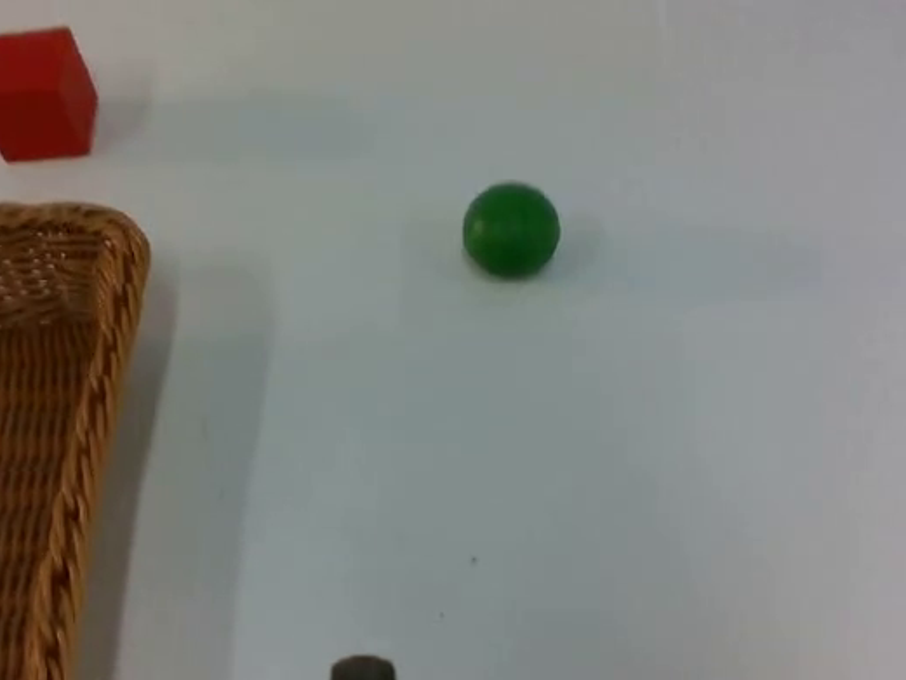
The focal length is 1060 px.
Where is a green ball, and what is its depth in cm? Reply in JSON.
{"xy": [510, 228], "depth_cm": 47.3}
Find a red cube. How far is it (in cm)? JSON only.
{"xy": [33, 98], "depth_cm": 54.9}
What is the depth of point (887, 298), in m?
0.470
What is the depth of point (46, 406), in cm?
47.9
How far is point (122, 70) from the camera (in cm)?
61.9
